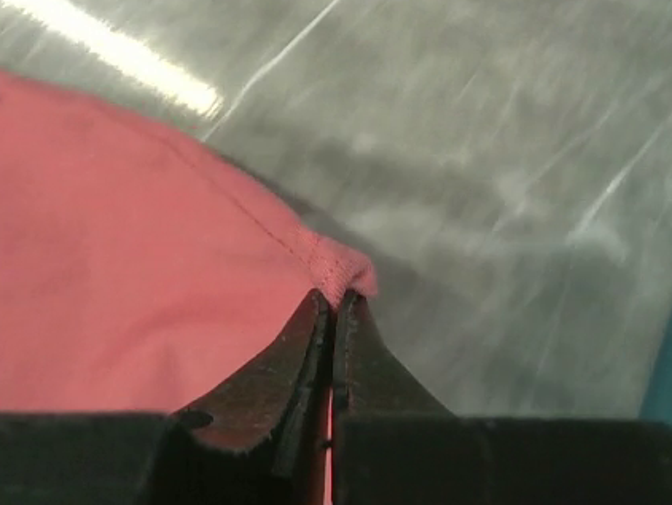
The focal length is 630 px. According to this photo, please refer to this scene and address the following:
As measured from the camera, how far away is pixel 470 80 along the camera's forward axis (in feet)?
0.709

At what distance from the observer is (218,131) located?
8.53 inches

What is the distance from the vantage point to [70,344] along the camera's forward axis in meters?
0.226

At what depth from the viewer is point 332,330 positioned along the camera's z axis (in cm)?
11.8

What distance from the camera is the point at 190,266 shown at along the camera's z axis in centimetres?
21.9

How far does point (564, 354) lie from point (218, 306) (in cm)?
12.6

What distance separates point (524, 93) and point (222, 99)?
10.6 centimetres

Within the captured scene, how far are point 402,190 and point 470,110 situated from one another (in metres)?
0.037

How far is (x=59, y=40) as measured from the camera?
212 millimetres

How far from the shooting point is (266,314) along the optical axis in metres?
0.215

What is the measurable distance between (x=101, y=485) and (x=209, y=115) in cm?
19.5

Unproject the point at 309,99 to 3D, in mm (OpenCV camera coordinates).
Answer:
(-9, -53, 216)

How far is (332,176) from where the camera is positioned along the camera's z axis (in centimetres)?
21.9

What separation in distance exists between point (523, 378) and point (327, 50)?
0.450ft

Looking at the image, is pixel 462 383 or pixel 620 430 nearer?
pixel 620 430

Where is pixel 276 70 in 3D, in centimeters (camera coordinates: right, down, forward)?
(-2.1, -6.3, 21.5)

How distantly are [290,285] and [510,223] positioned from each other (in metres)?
0.081

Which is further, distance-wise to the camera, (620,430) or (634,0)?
(634,0)

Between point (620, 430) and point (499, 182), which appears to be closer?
point (620, 430)

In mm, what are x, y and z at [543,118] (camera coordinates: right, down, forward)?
(74, -48, 218)

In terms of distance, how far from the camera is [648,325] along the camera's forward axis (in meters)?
0.227
